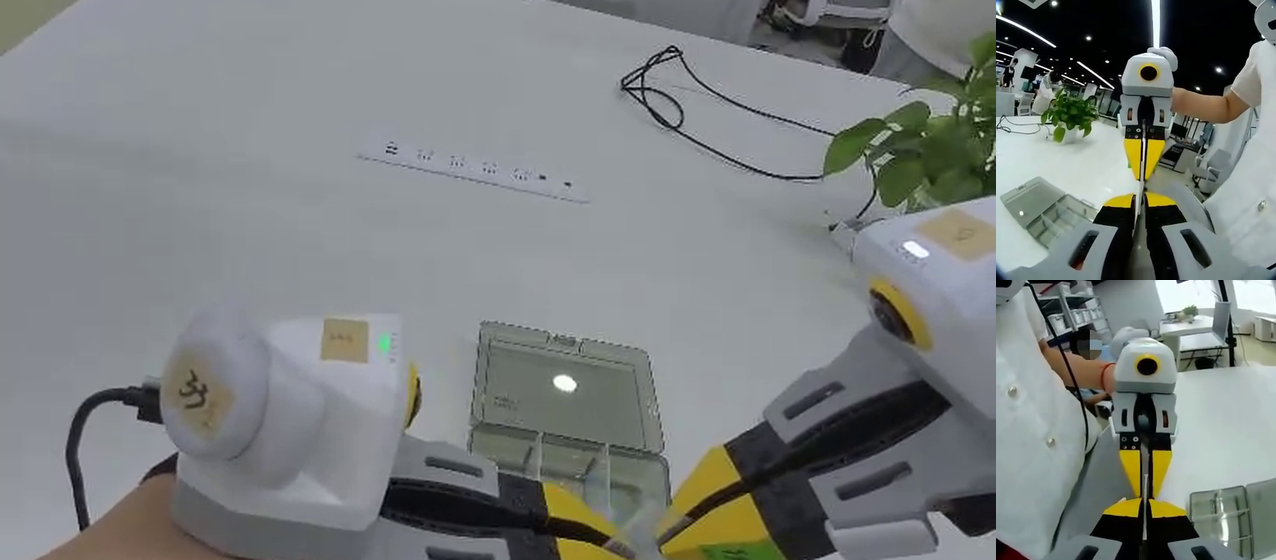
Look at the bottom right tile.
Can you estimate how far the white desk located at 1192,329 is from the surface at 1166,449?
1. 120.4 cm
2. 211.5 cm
2. 211.5 cm
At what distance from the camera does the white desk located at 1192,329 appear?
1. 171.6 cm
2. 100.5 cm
1. 171.6 cm
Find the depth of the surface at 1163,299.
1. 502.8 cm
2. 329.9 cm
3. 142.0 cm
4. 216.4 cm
2. 329.9 cm
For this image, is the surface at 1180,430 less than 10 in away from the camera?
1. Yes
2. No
2. No
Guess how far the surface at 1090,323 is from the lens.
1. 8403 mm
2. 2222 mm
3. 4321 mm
2. 2222 mm
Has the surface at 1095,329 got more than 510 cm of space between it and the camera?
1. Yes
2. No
2. No
